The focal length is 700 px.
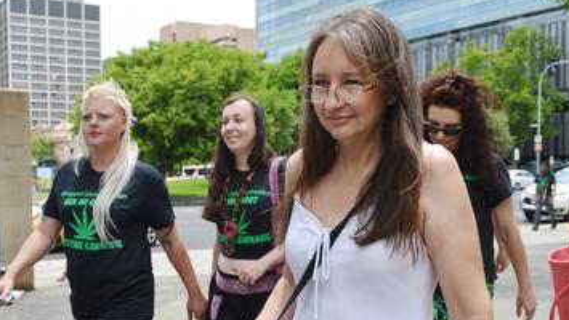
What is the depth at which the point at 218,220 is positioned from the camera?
413 cm

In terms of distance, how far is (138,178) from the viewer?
150 inches

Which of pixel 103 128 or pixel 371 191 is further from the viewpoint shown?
pixel 103 128

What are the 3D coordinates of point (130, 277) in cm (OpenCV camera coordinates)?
(-81, 62, 362)

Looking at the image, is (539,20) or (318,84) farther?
(539,20)

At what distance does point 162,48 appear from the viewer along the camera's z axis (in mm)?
37366

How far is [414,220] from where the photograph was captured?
1.80 metres

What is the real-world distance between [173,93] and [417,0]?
44.8 metres

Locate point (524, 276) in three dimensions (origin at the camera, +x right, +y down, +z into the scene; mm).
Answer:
(1397, 676, 4111)

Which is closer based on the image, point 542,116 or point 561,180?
point 561,180

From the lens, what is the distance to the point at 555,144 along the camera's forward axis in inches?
2311

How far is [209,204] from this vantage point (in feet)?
14.0

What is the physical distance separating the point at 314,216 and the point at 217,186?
2.40 m

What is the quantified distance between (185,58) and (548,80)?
2906 centimetres

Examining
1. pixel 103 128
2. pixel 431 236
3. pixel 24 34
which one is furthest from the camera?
pixel 24 34

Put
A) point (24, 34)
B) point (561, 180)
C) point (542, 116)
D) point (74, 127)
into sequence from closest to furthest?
1. point (561, 180)
2. point (74, 127)
3. point (542, 116)
4. point (24, 34)

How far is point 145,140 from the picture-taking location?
1335 inches

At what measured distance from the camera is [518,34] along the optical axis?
4926cm

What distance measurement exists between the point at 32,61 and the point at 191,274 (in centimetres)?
8058

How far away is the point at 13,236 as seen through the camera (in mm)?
9525

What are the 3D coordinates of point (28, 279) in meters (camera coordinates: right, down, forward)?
(-3.40, 1.58, 9.14)

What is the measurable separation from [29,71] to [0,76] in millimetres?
5472

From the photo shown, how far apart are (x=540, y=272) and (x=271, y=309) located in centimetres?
886
